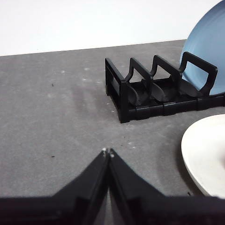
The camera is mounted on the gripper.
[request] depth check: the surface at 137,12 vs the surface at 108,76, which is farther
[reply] surface at 137,12
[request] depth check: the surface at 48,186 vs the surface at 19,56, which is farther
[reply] surface at 19,56
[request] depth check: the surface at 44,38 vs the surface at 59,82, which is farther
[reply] surface at 44,38
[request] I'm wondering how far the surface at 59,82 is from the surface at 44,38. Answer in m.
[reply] 0.283
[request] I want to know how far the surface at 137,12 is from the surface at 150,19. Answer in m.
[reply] 0.055
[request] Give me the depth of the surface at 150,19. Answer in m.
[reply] 0.761
